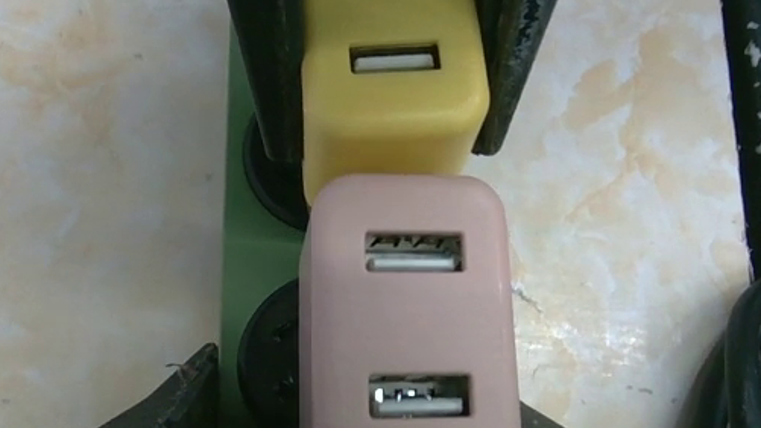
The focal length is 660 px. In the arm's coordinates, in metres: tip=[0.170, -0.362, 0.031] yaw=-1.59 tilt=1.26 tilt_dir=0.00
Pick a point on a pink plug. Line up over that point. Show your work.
Pink plug: at (409, 333)
Going straight down, the gripper lands at: (334, 364)
Offset right in the picture ≈ 0.012 m
Offset up in the picture ≈ -0.015 m (as if seen from straight overhead; perspective puts the point's pixel above the landing spot)
Picture right, in the arm's axes = (cos(yaw), sin(yaw)) = (cos(-1.59), sin(-1.59)) = (-0.019, -1.000)
Picture up, in the arm's axes = (-sin(yaw), cos(yaw)) = (1.000, -0.019)
Move = offset right × picture right + offset up × picture up = 0.012 × (-0.019, -1.000) + (-0.015) × (1.000, -0.019) = (-0.015, -0.012) m
New position = tip + move = (0.170, -0.362) + (-0.015, -0.012) = (0.155, -0.374) m
Distance to move = √((-0.015)² + (-0.012)²) = 0.019 m
Lined up before moving (within 0.02 m)? 0.019 < 0.02, so yes
